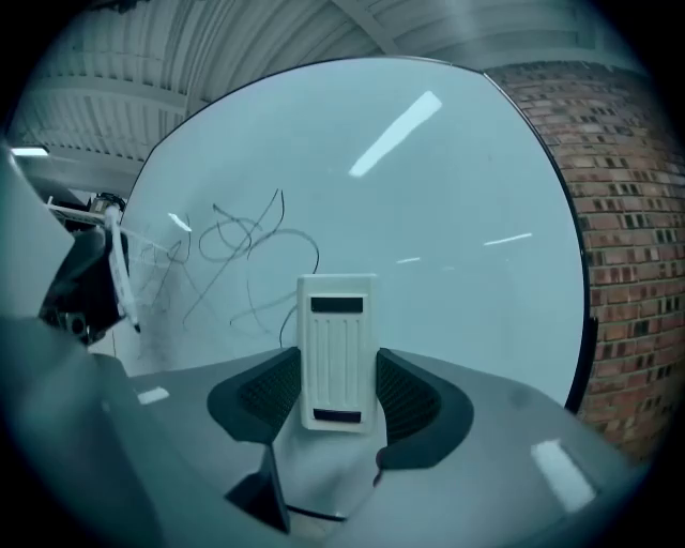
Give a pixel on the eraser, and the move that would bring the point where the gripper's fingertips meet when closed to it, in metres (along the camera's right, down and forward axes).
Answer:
(337,352), offset (0.004, -0.004, -0.014)

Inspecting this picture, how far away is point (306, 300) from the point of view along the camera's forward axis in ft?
0.322

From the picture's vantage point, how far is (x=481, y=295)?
11.5 centimetres

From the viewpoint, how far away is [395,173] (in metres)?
0.141

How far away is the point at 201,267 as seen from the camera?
15.8 cm

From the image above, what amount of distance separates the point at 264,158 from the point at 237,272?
142mm

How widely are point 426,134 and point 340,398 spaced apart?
266 mm

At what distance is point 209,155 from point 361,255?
0.313 metres

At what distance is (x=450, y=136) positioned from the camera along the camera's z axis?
5.49 inches

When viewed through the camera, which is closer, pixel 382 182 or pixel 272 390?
pixel 272 390

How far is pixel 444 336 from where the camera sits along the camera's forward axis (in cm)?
11.6

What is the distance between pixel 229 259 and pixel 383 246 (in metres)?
0.157

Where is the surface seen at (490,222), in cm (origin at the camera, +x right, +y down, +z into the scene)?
(14.4, -4.9, 12.2)

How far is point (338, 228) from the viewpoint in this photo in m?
0.140

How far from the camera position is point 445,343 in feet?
0.376

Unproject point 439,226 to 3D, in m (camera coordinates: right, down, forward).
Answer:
(0.086, -0.041, 0.129)

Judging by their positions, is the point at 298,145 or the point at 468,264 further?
the point at 298,145

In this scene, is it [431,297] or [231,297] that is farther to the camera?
[231,297]
